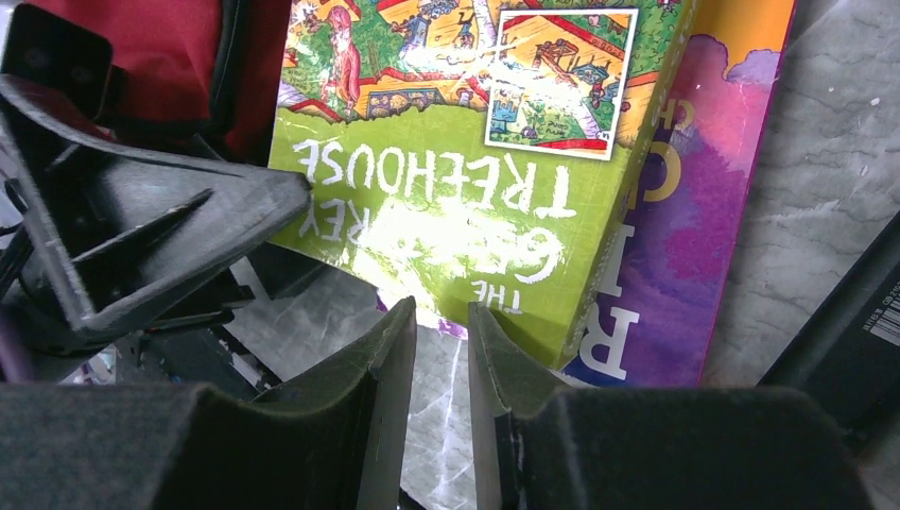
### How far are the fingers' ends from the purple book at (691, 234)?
8 cm.

